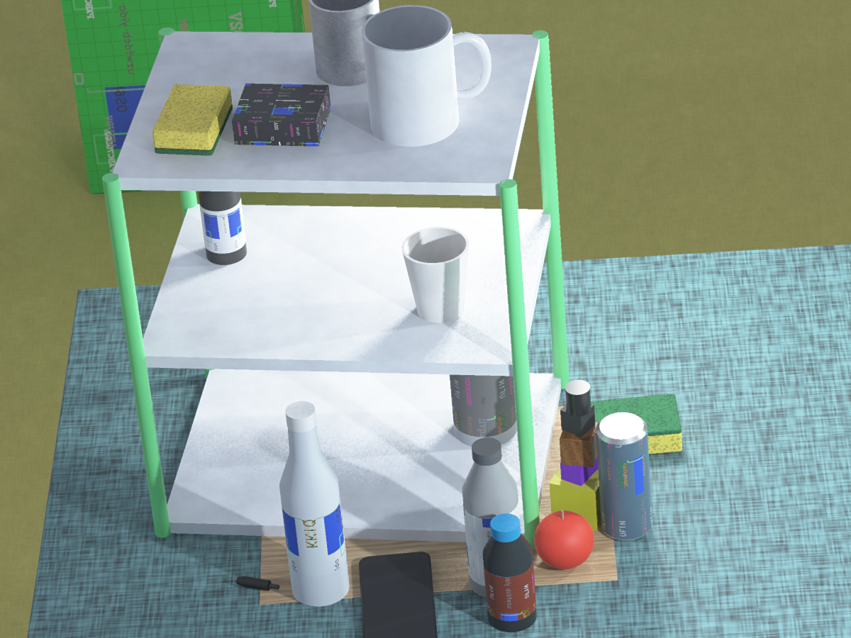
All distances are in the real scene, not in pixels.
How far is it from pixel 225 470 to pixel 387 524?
209 millimetres

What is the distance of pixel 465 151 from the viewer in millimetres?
3476

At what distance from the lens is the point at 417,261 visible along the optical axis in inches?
140.55

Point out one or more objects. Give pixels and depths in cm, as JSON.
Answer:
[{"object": "cup", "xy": [437, 271], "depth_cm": 357.0}, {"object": "sponge", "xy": [192, 120], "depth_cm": 351.0}]

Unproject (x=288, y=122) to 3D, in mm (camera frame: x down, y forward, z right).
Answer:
(-195, 3490, -136)

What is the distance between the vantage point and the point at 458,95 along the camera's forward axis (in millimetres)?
3508

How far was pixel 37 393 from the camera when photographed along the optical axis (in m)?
5.55

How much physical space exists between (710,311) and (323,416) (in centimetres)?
47.2

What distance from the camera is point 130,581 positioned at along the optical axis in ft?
12.08

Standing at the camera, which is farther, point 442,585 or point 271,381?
point 271,381

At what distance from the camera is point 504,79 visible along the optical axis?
358.2 centimetres

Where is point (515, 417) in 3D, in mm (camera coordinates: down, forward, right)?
(106, 3807, 97)

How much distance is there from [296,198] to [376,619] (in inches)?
95.41

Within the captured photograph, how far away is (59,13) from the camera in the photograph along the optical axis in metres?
6.52

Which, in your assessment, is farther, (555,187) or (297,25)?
(297,25)

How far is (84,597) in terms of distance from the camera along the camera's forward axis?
3.67m

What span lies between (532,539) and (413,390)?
0.988ft

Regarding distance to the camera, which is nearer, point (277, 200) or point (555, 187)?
point (555, 187)
